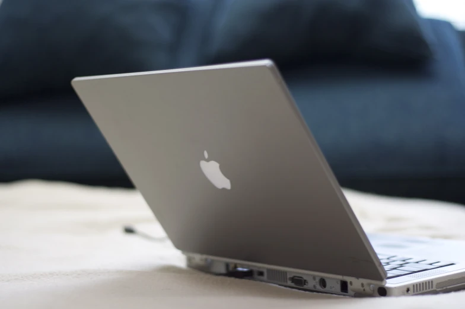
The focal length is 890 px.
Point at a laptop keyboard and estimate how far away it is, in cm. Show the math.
Pixel: (408, 265)
Edges: (382, 264), (452, 264)
Size in pixels = 452 - 382 = 70 px
Real size ≈ 7.3 cm
Distance = focal length · real size / size in pixels = 890 · 7.3 / 70 = 92.8 cm
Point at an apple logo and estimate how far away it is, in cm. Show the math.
Pixel: (214, 173)
Edges: (203, 152), (228, 189)
Size in pixels = √((228 - 203)² + (189 - 152)²) = 45 px
Real size ≈ 4.5 cm
Distance = focal length · real size / size in pixels = 890 · 4.5 / 45 = 89.0 cm
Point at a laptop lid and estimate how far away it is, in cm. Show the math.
Pixel: (231, 167)
Edges: (83, 77), (385, 276)
Size in pixels = √((385 - 83)² + (276 - 77)²) = 362 px
Real size ≈ 35.3 cm
Distance = focal length · real size / size in pixels = 890 · 35.3 / 362 = 86.8 cm
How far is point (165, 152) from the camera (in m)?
0.94
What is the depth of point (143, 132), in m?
0.95
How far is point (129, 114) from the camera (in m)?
0.95
